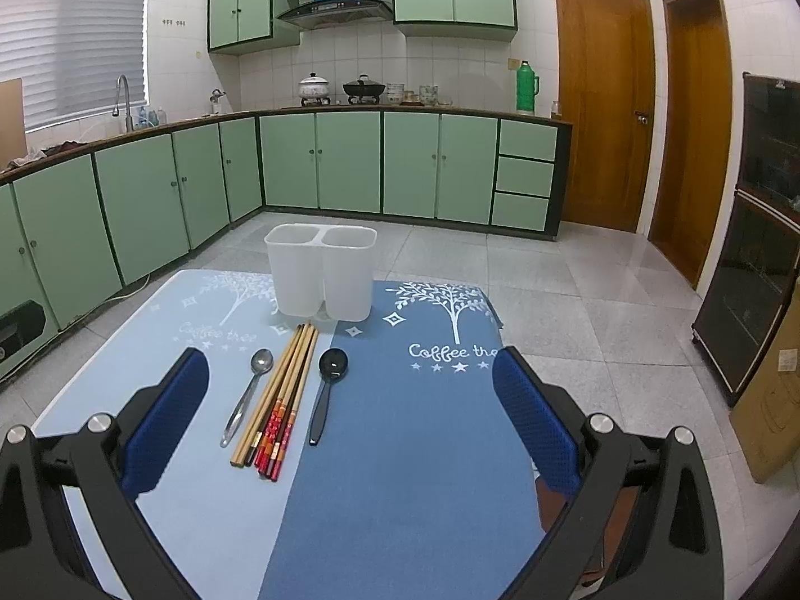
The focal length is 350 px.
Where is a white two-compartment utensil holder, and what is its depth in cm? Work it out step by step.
Pixel: (317, 262)
Edges: (270, 267), (373, 275)
Apparent size = √((373 − 270)² + (275 − 267)²) = 103 px
Actual size ≈ 14.4 cm
Distance from the camera = focal length × actual size / apparent size = 350 × 14.4 / 103 = 48.9 cm
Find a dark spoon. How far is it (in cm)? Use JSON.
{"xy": [332, 363], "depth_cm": 40.3}
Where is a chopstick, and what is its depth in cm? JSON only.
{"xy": [279, 450], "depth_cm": 29.5}
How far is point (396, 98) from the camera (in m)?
2.112
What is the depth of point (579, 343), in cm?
112.2
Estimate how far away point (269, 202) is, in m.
2.613
